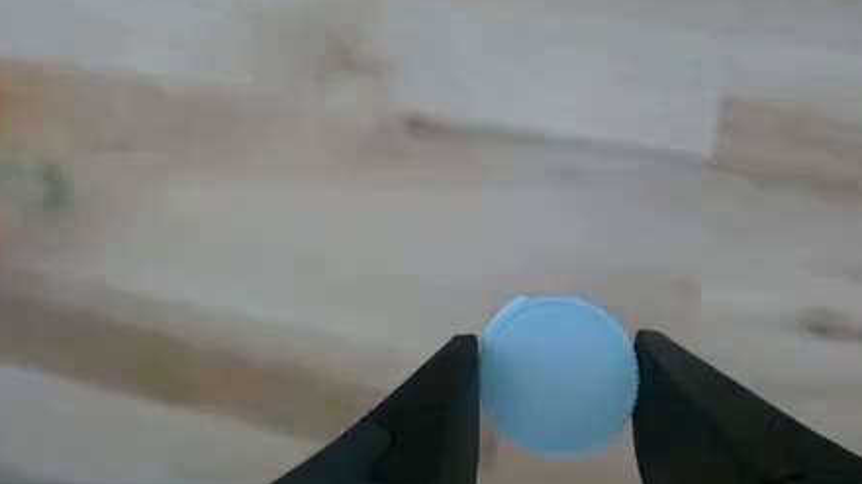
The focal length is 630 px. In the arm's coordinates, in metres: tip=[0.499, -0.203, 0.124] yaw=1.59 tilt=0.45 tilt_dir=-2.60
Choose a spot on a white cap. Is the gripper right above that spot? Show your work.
White cap: at (557, 375)
Going straight down, the gripper lands at: (546, 361)
Gap right in the picture ≈ 0.003 m
Gap up in the picture ≈ -0.001 m
Picture right, in the arm's axes = (cos(yaw), sin(yaw)) = (cos(1.59), sin(1.59)) = (-0.019, 1.000)
Picture up, in the arm's axes = (-sin(yaw), cos(yaw)) = (-1.000, -0.019)
Move = gap right * picture right + gap up * picture up = 0.003 * (-0.019, 1.000) + (-0.001) * (-1.000, -0.019) = (0.001, 0.003) m
New position = tip + move = (0.499, -0.203) + (0.001, 0.003) = (0.500, -0.200) m
Distance to move = sqrt(0.001^2 + 0.003^2) = 0.003 m
Lined up (within 0.02 m)? 0.003 < 0.02, so yes
